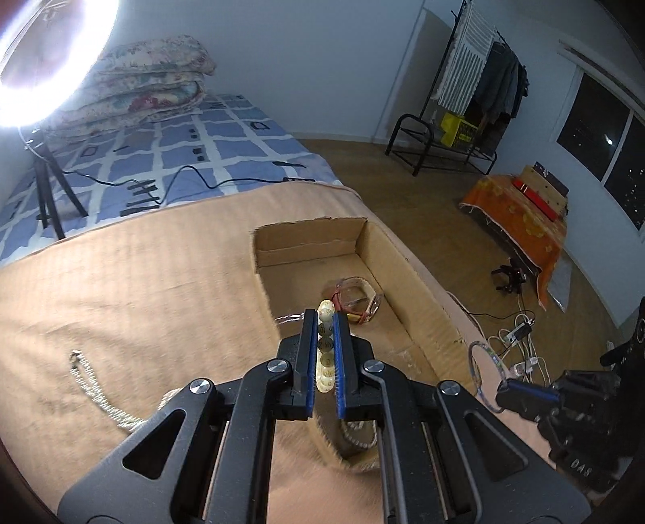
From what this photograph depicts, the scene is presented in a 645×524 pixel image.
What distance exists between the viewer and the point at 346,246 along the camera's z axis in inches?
13.96

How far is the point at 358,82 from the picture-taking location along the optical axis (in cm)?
144.3

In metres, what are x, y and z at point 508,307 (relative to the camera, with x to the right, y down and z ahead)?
(0.828, 0.236, 0.868)

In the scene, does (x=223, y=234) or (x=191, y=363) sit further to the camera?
(x=223, y=234)

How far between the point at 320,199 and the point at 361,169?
3.629 feet

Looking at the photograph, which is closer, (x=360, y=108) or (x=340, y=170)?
(x=340, y=170)

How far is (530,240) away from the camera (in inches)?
42.12

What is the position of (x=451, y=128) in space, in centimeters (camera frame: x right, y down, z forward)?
(103.0, -101.7, 161.6)

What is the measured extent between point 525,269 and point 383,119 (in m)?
1.552

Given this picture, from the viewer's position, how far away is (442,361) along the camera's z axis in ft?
0.786

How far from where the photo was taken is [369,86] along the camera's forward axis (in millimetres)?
1507

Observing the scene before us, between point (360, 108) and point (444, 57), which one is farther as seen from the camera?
point (360, 108)

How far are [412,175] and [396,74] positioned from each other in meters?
0.850

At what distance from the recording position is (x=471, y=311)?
0.806 metres

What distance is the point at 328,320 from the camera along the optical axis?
117 mm

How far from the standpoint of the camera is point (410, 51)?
4.451 ft

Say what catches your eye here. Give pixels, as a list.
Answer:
- cream pearl necklace (325, 351)
- silver chain (93, 387)

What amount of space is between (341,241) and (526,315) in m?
1.112
